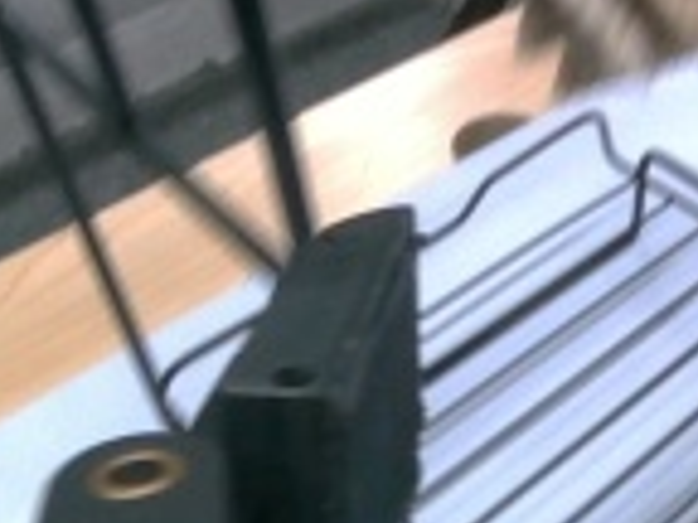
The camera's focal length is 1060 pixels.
[INFO] depth to the surface at (690, 399) (mm): 357
[INFO] depth to the surface at (574, 399) (mm): 362
[INFO] the surface at (521, 326) camera distance (mm): 389
[INFO] depth at the surface at (666, 423) (mm): 351
[INFO] the surface at (16, 220) or the surface at (574, 423) farther away: surface at (16, 220)
[INFO] the surface at (428, 181) observed depth (mm): 451
